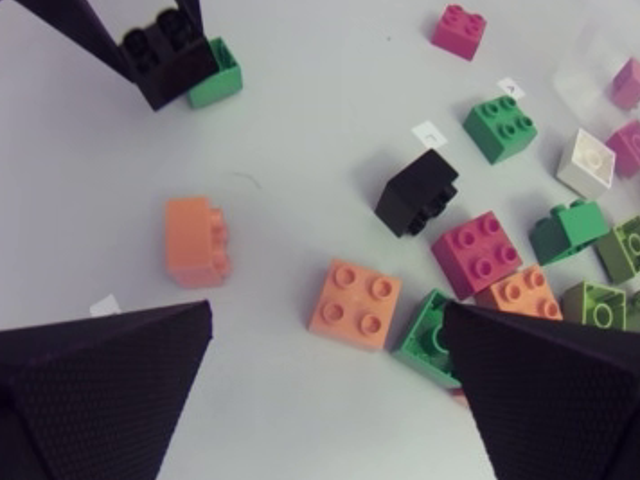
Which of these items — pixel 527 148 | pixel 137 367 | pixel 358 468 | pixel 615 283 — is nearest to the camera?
pixel 137 367

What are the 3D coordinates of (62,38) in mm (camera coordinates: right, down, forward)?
(-204, -151, 244)

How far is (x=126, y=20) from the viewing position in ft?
0.826

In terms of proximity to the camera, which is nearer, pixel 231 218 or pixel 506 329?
pixel 506 329

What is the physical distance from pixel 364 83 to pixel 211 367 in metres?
0.183

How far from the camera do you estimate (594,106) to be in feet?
0.731

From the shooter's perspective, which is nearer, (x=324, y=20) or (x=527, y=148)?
(x=527, y=148)

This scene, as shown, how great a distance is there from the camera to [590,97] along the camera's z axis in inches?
8.77

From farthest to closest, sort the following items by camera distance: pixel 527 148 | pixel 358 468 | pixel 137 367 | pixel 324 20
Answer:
pixel 324 20 → pixel 527 148 → pixel 358 468 → pixel 137 367

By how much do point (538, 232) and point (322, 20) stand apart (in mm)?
200

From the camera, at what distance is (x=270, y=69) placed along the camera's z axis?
0.780 ft

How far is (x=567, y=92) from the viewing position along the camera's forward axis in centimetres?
24.1

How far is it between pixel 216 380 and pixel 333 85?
0.583ft

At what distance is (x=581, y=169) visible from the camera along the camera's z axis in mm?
202

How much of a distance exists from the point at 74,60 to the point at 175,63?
167mm

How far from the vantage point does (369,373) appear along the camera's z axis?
0.177m

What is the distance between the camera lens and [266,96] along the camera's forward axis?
23.0 cm

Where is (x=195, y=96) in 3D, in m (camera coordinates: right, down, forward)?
(-0.070, -0.078, 0.208)

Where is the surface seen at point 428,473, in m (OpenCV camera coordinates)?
(0.048, 0.108, 0.160)

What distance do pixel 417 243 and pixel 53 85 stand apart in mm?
260

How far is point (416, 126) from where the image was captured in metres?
0.228

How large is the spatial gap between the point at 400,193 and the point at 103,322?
0.136 meters

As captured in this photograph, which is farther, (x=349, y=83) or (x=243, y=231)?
(x=349, y=83)
